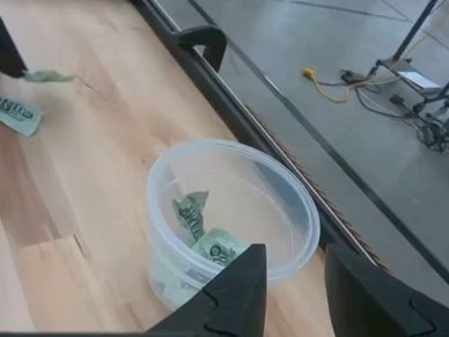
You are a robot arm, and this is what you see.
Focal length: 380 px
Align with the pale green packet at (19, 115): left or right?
left
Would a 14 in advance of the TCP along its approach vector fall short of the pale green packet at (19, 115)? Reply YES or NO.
NO
